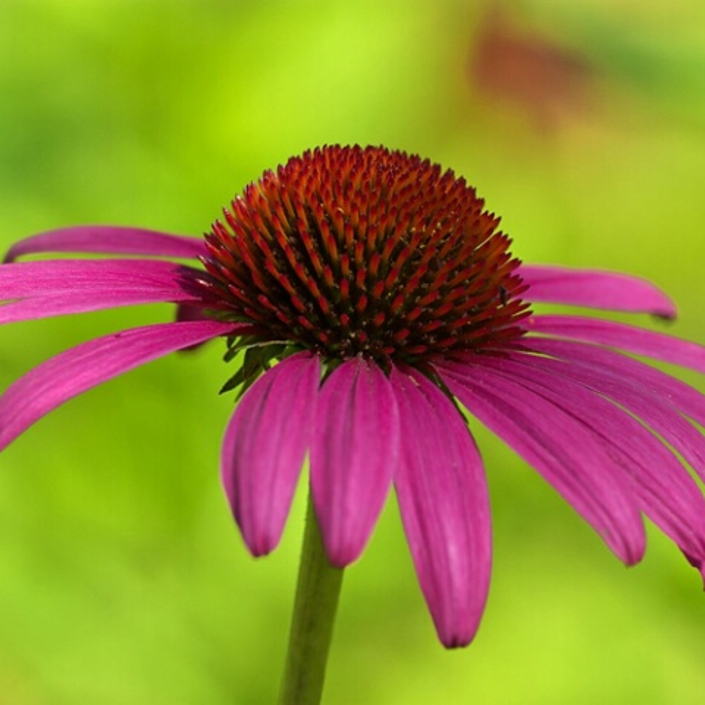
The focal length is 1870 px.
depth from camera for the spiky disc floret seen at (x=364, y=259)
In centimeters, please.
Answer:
Depth: 19.5 cm.
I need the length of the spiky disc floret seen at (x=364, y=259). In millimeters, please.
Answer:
Maybe 34 mm.
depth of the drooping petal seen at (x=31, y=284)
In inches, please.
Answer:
I'd estimate 7.4 in.
